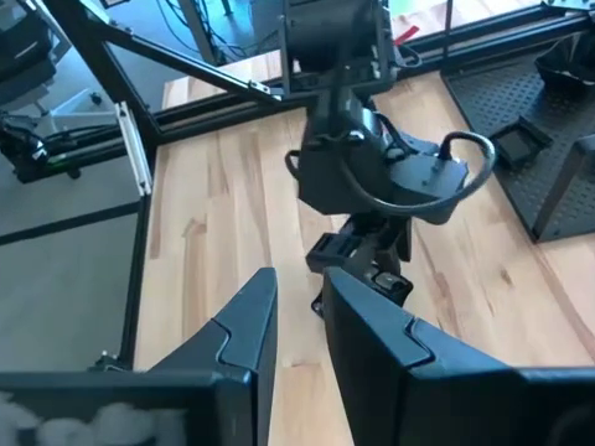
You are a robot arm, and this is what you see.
**Now find how far the spot at (82, 24) is from the spot at (577, 167).
[A] 0.371 m [B] 0.592 m**
B

**How much distance separates the camera from the spot at (431, 89)?
[A] 0.374 m [B] 0.642 m [C] 1.103 m**
B

**How far is the spot at (513, 87) from me, looking through this camera?
[A] 0.345 m [B] 0.196 m [C] 1.070 m [D] 0.608 m**
D

**Does the spot at (82, 24) appear closer to the camera than the spot at (383, 309) in this picture?
[A] Yes [B] No**
B

**Camera distance of the spot at (577, 167)?
[A] 0.361 m [B] 0.782 m [C] 0.532 m**
A

**What's the camera depth reading for the spot at (586, 234)?
[A] 0.465 m [B] 1.567 m [C] 0.253 m [D] 0.853 m**
A

**the camera and the spot at (73, 247) less than 0.99 m apart?
[A] Yes [B] No**
B

